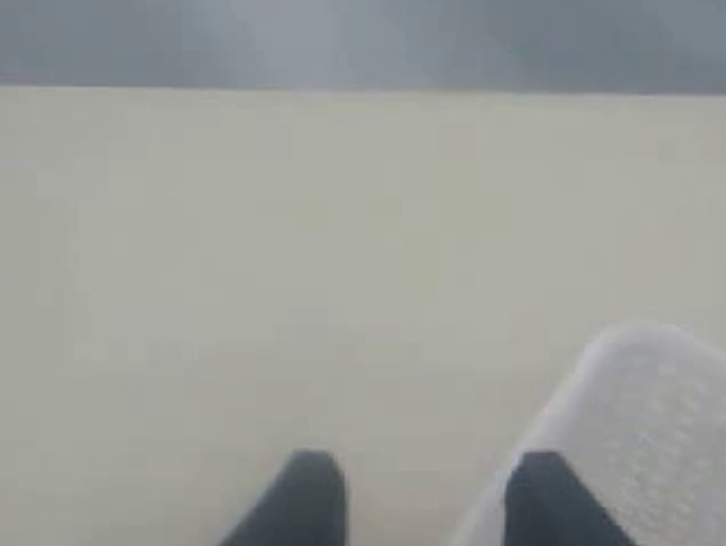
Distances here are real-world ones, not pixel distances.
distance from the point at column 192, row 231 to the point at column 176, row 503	123 mm
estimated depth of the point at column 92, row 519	379 mm
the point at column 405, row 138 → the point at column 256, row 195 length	72 mm
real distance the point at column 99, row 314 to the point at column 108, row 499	80 mm
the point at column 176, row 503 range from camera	383 mm
